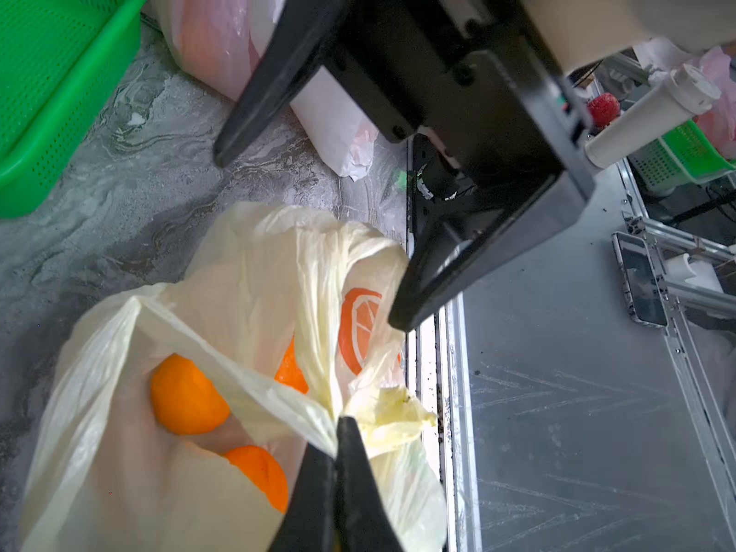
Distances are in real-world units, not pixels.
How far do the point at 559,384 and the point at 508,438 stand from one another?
0.406 ft

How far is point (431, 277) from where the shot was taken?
141 mm

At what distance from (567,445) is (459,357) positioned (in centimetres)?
18.5

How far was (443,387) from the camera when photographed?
0.41 meters

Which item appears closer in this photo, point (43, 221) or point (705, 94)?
point (43, 221)

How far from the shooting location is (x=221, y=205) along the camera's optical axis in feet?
1.22

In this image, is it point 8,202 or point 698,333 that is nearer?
point 8,202

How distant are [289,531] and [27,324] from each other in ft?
1.22

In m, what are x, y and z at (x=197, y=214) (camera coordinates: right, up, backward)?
(-0.211, 0.071, -0.358)

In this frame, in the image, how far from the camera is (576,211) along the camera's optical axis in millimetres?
122

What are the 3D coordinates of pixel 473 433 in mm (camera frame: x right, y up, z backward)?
(127, -181, -404)

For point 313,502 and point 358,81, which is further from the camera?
point 358,81

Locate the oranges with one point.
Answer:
(188, 397)

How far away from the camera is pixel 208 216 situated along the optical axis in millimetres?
362

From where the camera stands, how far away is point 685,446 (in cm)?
53.9

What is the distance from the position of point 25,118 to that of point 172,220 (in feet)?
0.65

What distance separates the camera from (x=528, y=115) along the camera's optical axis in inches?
4.29

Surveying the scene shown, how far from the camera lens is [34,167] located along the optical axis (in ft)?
0.84
